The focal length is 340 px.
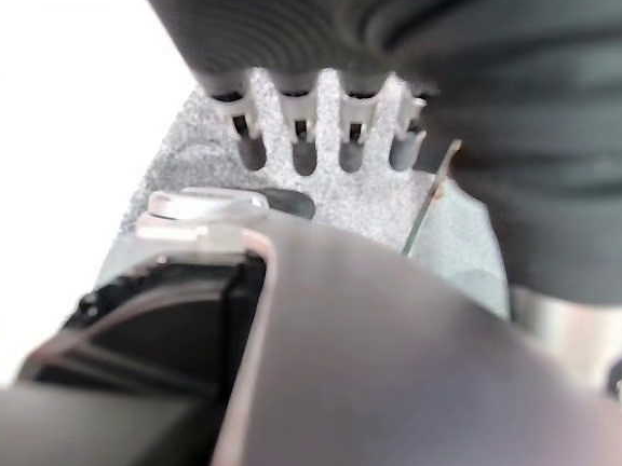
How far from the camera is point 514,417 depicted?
0.096 metres

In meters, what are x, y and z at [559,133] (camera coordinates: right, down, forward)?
(0.040, -0.016, 0.054)

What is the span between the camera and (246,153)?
203 mm

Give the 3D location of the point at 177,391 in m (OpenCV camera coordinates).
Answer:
(-0.033, 0.040, 0.085)

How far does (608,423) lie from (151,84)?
2.514 ft

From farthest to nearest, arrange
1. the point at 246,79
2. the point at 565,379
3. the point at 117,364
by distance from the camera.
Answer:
the point at 246,79 → the point at 565,379 → the point at 117,364

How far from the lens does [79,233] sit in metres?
0.668

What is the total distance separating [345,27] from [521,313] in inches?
4.70

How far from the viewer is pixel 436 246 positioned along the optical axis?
77.7 cm

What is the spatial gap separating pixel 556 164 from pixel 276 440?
8.1 cm

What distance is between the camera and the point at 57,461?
5.7 centimetres

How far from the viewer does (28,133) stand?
2.125 ft

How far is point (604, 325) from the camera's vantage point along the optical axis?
111 mm

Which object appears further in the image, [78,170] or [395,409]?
[78,170]

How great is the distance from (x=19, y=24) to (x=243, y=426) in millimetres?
857

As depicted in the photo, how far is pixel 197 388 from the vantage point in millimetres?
90

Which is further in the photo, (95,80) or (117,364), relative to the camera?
(95,80)

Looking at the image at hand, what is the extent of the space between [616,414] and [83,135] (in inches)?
31.38

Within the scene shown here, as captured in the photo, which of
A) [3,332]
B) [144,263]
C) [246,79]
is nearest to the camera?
[144,263]

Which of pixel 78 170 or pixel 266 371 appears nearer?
pixel 266 371

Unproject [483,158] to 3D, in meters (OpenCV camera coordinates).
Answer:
(0.035, -0.015, 0.068)

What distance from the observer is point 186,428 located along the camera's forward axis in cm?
7.6

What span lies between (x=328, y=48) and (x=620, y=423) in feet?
0.472
